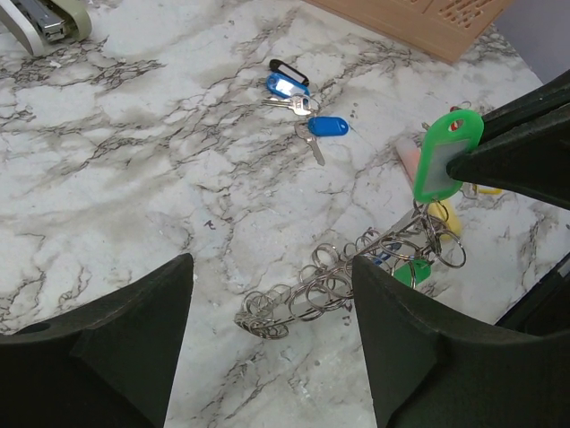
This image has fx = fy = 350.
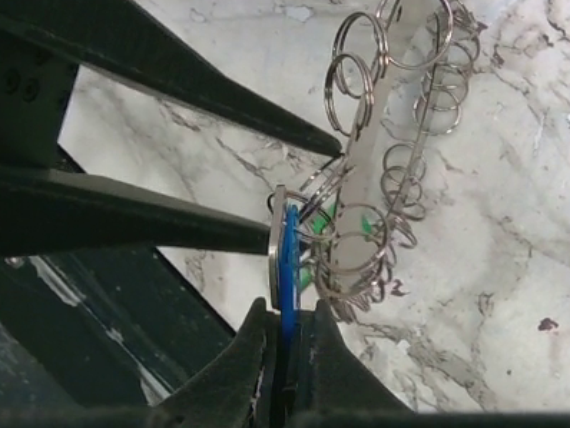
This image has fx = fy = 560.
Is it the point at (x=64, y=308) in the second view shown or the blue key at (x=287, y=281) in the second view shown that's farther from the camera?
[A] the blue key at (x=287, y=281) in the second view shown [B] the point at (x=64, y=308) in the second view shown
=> [B]
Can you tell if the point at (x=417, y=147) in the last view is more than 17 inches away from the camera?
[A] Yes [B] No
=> [B]
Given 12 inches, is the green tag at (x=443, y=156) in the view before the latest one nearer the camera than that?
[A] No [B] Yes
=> [B]
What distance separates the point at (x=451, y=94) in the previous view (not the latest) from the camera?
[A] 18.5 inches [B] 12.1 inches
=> [A]
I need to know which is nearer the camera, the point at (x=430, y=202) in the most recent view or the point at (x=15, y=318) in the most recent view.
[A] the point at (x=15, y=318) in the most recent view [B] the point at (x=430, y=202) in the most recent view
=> [B]
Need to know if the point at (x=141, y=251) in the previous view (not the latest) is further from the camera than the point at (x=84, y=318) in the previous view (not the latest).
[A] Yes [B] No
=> [A]
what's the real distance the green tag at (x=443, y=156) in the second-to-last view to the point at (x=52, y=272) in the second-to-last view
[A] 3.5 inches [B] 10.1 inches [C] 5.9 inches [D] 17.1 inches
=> [B]
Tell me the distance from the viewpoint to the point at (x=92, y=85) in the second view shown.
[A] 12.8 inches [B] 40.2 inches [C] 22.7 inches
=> [A]
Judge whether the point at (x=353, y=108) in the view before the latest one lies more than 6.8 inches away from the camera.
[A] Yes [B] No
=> [A]
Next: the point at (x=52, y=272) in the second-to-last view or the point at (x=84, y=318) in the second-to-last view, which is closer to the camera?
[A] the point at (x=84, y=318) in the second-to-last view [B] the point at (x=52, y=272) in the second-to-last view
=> [A]
